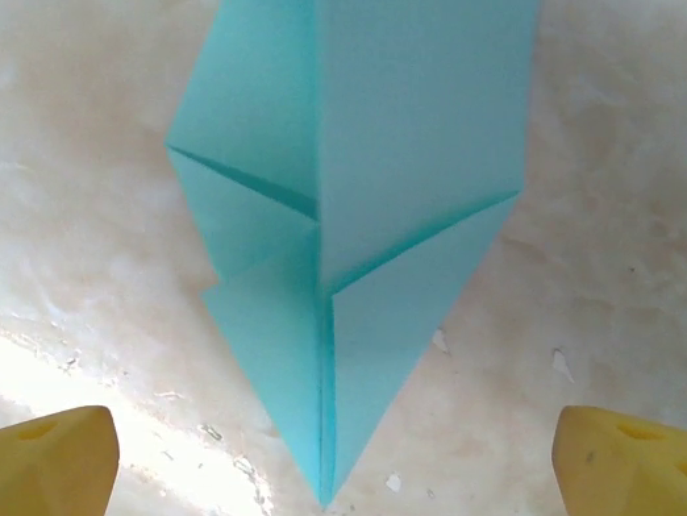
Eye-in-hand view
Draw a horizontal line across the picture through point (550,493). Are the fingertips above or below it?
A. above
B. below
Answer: A
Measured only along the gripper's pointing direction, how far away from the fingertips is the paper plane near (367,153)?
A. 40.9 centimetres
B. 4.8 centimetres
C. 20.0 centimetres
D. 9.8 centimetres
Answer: D
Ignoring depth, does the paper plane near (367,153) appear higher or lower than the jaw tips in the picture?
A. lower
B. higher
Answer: B
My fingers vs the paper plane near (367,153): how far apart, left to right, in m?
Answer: Right by 0.011 metres.
